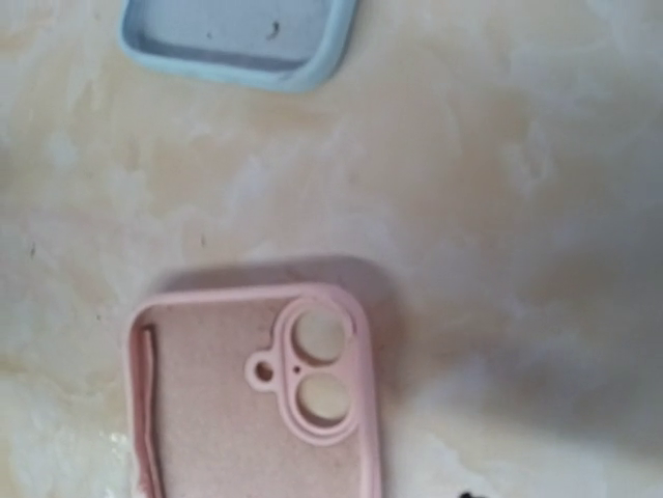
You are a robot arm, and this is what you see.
Please tell me the depth of the surface at (x=289, y=38) as seen from the camera.
A: 2.9 inches
B: 0.7 inches
C: 1.4 inches
D: 5.8 inches

D: 5.8 inches

What's the depth to the surface at (x=64, y=130)?
A: 6.9 inches
B: 12.6 inches

A: 6.9 inches

What's the range from the camera to the surface at (x=401, y=435)?
A: 5.6 inches
B: 10.5 inches

A: 5.6 inches

What's the range from the camera to the surface at (x=350, y=408)?
A: 5.8 inches
B: 1.2 inches
C: 3.4 inches
D: 2.0 inches

A: 5.8 inches

